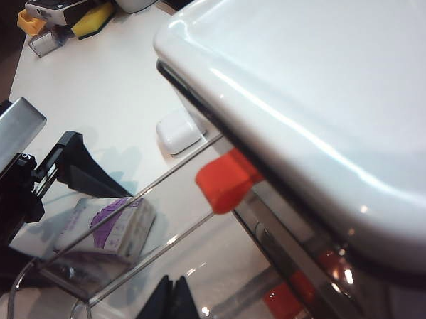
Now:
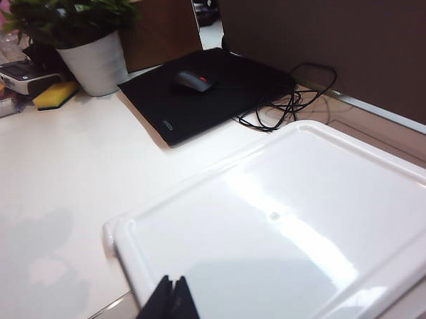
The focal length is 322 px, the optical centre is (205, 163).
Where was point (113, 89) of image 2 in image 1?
[151, 0]
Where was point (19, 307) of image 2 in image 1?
hidden
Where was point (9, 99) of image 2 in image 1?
[49, 32]
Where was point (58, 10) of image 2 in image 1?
out of view
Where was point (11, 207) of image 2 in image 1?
[63, 129]
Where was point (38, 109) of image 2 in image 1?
[79, 38]
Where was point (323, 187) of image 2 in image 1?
out of view
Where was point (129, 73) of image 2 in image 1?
out of view
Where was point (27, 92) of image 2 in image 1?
[65, 22]
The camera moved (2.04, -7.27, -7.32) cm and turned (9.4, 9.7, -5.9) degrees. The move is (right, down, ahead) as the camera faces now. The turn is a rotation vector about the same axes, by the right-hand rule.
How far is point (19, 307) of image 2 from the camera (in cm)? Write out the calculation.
Same point in image 1: hidden, so can't triangulate
Depth: about 36.9 cm
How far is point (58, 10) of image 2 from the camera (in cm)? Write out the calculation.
Same point in image 1: out of view, so can't triangulate
Depth: about 71.8 cm
